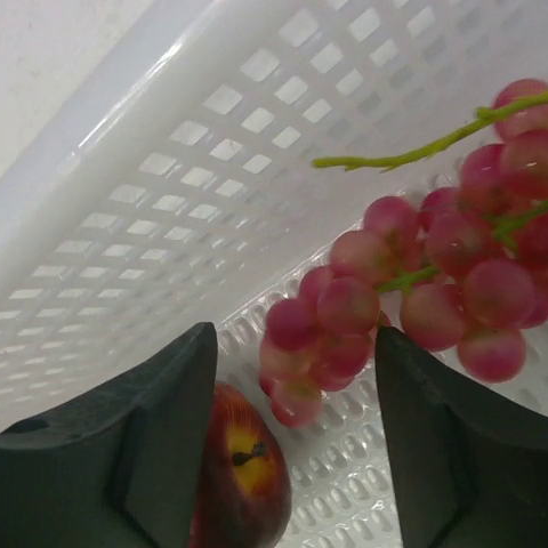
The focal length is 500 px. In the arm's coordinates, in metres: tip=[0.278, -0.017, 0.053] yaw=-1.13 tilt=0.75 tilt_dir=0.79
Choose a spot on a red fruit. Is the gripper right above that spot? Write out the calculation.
Red fruit: pixel (242, 507)
Where the gripper would land: (301, 327)
Error right in the picture ≈ -0.016 m
Error up in the picture ≈ -0.057 m
Picture right, in the arm's axes = (cos(yaw), sin(yaw)) = (cos(-1.13), sin(-1.13)) = (0.427, -0.904)
Picture up, in the arm's axes = (-sin(yaw), cos(yaw)) = (0.904, 0.427)
Move = error right · picture right + error up · picture up = -0.016 · (0.427, -0.904) + (-0.057) · (0.904, 0.427) = (-0.058, -0.010) m
New position = tip + move = (0.278, -0.017) + (-0.058, -0.010) = (0.220, -0.027) m
Length of the move = √((-0.058)² + (-0.010)²) = 0.059 m
Lined up (within 0.02 m)? 0.059 ≥ 0.02, so no
